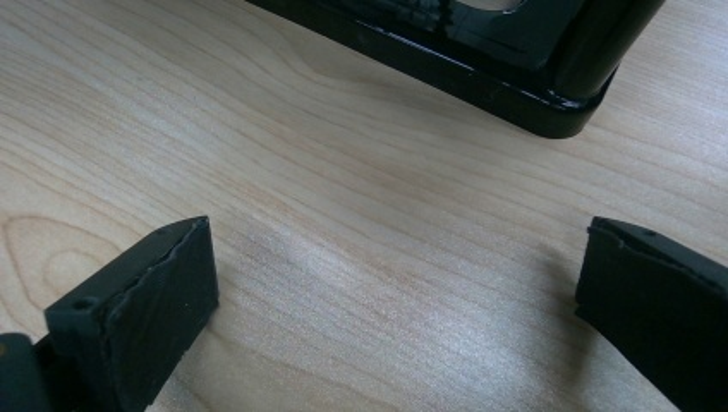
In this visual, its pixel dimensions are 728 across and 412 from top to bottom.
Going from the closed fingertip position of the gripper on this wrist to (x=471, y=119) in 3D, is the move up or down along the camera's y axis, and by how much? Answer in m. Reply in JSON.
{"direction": "up", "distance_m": 0.035}

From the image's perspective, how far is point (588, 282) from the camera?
0.080 m

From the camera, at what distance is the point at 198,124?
122 mm

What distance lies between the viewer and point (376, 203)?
10.8 cm

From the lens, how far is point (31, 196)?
11.0cm

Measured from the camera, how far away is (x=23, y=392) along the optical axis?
44mm

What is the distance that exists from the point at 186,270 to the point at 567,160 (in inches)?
4.28

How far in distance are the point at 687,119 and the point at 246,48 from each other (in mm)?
153

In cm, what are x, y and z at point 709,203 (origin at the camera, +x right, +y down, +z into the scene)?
(10.0, -0.1, 10.7)

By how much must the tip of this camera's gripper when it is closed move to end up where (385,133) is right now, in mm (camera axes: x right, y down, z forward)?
(-2, -30, 7)

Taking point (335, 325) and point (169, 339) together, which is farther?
point (335, 325)

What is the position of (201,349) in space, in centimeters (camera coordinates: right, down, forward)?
(-3.9, 3.5, 9.1)

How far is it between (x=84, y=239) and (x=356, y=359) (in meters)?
0.083

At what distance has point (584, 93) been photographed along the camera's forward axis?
106 millimetres

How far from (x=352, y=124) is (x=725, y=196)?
0.112 meters

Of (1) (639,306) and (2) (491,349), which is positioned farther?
(2) (491,349)

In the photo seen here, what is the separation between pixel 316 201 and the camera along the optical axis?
108mm

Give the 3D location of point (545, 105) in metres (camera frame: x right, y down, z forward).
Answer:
(0.054, -0.030, 0.110)

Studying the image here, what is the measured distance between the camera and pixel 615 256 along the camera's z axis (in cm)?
7.4

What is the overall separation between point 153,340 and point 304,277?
42 mm

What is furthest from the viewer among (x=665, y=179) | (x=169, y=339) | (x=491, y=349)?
(x=665, y=179)

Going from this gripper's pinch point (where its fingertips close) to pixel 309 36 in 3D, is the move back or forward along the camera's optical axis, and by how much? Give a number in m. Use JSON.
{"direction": "forward", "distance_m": 0.028}

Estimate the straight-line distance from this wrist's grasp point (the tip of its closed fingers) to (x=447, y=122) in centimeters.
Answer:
3.9

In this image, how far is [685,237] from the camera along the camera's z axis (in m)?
0.103

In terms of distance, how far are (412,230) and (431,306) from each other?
2.1cm

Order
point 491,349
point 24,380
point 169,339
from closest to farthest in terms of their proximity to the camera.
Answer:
point 24,380, point 169,339, point 491,349
